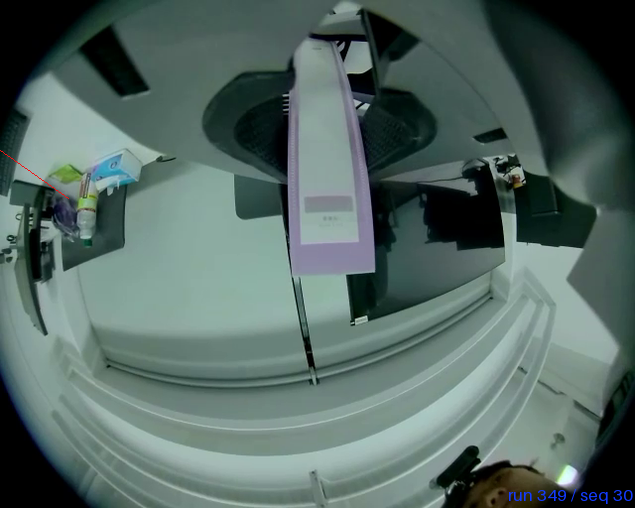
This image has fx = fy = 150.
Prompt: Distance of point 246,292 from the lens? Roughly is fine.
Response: About 23 in.

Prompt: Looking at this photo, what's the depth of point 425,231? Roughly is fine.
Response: About 9 in.

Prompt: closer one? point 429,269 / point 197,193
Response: Point 429,269.

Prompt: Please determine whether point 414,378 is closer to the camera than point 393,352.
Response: Yes.

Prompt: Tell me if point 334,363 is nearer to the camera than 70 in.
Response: Yes.

